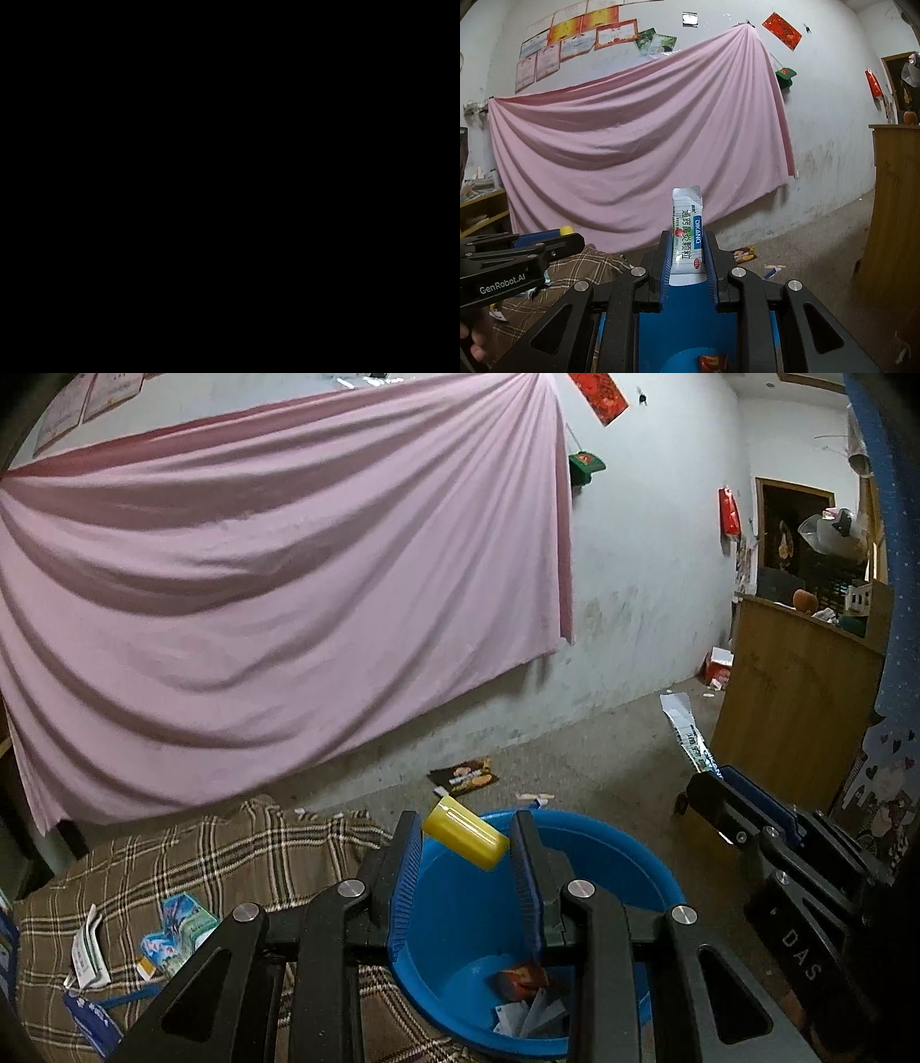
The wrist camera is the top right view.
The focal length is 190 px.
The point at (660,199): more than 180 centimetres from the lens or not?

nope

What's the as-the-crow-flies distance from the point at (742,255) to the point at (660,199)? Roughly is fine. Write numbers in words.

sixty centimetres

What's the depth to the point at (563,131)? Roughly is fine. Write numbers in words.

eighty-one centimetres

